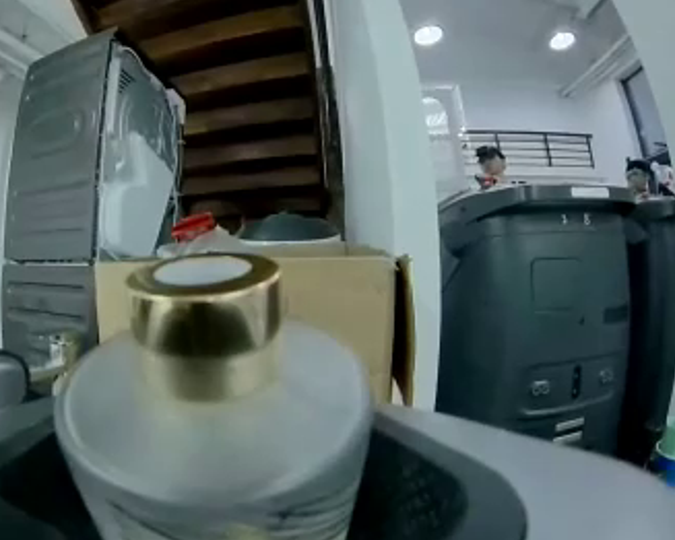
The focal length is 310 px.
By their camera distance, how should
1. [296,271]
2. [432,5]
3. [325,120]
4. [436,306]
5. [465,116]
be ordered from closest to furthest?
[296,271] → [436,306] → [325,120] → [432,5] → [465,116]

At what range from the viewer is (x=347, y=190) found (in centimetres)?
209.7

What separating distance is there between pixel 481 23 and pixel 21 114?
5.77m

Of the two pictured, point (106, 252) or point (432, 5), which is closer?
point (106, 252)

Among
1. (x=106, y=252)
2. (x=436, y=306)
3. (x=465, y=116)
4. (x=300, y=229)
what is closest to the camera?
(x=436, y=306)

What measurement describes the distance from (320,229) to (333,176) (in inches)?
40.02

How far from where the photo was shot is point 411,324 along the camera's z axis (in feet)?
1.55

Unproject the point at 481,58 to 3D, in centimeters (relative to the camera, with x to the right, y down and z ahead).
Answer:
(273.4, -350.5, 487.3)

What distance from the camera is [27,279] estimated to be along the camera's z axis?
0.68m

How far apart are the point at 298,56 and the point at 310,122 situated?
42.9 cm

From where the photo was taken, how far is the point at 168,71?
1.46m

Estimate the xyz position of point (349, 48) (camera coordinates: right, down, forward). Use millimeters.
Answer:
(92, -797, 1015)

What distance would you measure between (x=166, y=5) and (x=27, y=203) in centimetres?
124.5

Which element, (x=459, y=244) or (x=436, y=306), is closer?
(x=436, y=306)

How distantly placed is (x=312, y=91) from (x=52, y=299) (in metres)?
1.69

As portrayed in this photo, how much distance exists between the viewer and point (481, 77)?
524.1 centimetres

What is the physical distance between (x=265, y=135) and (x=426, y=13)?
372.2 centimetres

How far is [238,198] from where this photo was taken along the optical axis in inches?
93.60

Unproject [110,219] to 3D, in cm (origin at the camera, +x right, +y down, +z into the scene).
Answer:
(-64.8, -14.6, 73.1)

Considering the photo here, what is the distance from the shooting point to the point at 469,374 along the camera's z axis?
85.0 centimetres

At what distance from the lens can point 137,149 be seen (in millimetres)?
840

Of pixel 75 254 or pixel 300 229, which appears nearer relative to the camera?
pixel 75 254

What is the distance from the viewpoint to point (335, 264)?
1.454ft
